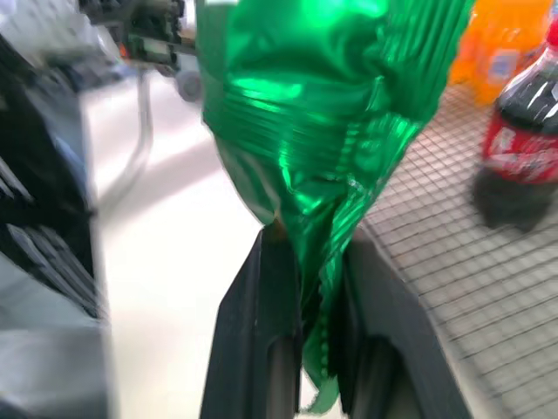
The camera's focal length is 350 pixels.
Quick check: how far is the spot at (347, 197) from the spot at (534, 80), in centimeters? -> About 22.0 centimeters
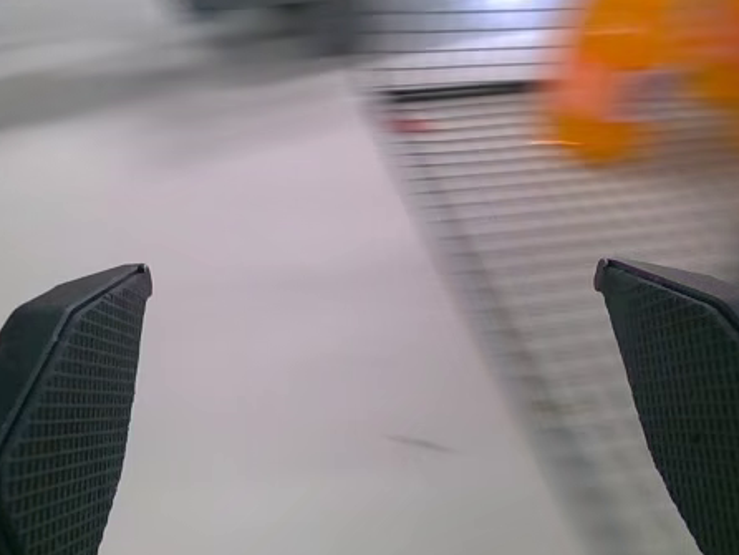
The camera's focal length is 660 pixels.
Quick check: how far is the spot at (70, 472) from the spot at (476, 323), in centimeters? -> About 22.2 centimeters
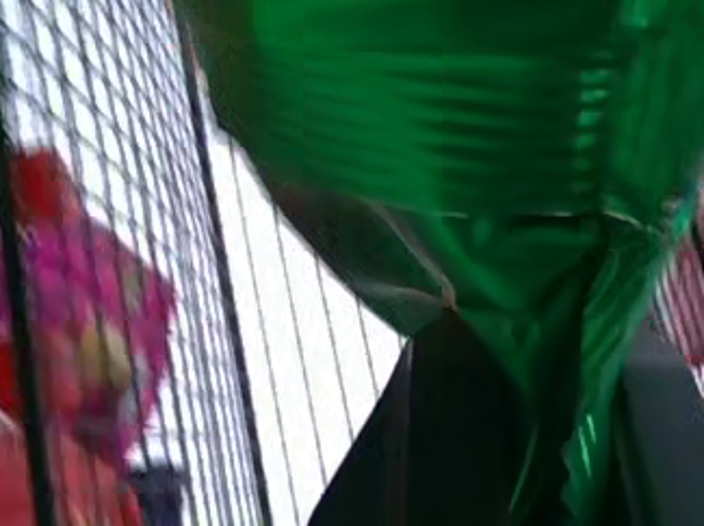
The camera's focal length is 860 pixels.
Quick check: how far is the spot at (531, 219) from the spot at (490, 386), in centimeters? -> About 1.4 centimeters
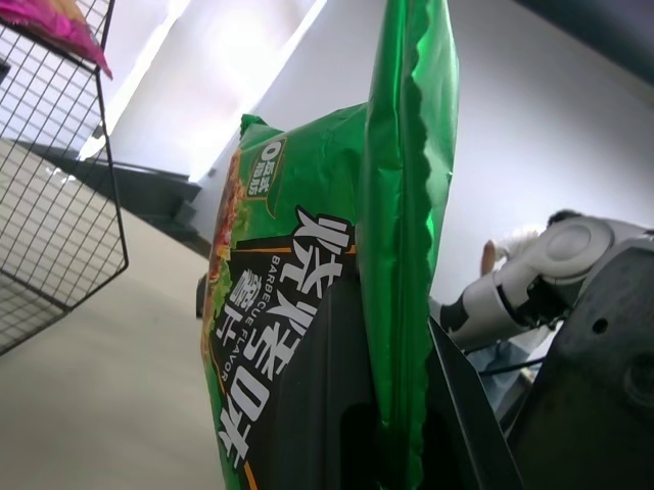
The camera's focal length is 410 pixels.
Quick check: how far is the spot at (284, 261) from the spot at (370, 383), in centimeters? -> About 7.3 centimeters
